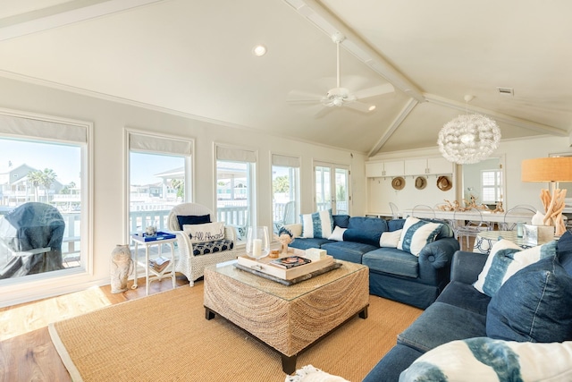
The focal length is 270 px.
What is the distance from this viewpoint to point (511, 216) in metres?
4.45

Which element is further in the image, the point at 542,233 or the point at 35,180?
the point at 35,180

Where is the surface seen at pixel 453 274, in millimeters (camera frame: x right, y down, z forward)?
(1403, 696, 2256)

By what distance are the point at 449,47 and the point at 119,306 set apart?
4.47m

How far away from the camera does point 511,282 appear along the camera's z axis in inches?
48.1

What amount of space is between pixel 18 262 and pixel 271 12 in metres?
3.92

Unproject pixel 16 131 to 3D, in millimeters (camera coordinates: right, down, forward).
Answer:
(-2841, -622, 2842)

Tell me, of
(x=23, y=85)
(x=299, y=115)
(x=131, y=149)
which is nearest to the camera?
(x=23, y=85)

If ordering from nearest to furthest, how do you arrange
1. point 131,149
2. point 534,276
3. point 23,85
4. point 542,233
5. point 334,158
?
point 534,276
point 542,233
point 23,85
point 131,149
point 334,158

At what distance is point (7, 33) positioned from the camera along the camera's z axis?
2336mm

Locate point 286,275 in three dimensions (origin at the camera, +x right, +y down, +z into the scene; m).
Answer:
(0.00, 0.64, 2.03)

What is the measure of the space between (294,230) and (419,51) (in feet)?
9.51

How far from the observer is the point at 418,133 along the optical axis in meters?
6.73

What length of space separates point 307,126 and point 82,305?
177 inches

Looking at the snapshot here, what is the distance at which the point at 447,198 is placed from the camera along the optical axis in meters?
7.09

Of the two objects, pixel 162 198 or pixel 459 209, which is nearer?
pixel 162 198

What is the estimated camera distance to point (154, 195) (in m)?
3.97

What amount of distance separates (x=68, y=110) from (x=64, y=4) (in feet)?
4.28

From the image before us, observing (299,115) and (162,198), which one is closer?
(162,198)

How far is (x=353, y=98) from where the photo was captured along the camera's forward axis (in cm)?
290

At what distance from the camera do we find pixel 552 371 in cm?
56

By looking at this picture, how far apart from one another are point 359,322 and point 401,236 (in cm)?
125

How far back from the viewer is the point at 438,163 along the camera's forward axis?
6914mm
